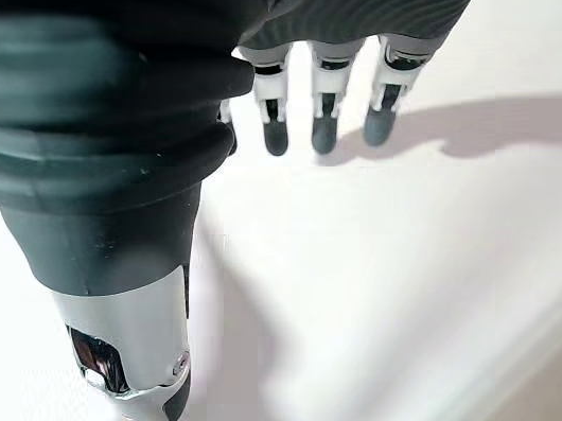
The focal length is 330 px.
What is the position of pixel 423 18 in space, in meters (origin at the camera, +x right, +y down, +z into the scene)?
(0.038, -0.051, 0.095)

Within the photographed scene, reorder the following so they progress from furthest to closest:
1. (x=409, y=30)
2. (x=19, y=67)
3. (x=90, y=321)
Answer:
(x=409, y=30), (x=90, y=321), (x=19, y=67)

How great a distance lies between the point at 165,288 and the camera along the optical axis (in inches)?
2.58

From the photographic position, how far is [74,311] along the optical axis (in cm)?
6.4

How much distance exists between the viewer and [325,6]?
3.31 inches

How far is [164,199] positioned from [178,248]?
1.3 cm

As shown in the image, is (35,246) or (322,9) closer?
(35,246)

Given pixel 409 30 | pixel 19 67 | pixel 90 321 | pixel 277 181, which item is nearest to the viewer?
pixel 19 67

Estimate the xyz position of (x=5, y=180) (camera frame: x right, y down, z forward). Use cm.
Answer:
(-4.0, -0.4, 4.8)

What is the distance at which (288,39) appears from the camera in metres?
0.10

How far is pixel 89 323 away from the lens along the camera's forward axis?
0.216ft

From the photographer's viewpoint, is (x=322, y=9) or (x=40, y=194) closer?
(x=40, y=194)

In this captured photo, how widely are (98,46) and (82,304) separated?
45 mm

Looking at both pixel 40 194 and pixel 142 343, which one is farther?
pixel 142 343

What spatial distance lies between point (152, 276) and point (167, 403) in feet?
0.16

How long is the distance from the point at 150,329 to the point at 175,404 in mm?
38

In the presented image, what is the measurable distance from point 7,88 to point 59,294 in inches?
1.46

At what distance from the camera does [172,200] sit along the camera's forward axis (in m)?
0.06

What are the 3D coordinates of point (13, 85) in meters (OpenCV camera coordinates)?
(-0.034, -0.016, 0.044)

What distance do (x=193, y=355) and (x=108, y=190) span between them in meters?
0.18

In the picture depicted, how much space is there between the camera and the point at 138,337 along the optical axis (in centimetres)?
7.0

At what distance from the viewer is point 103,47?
4.3 centimetres

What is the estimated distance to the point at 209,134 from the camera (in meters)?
0.06
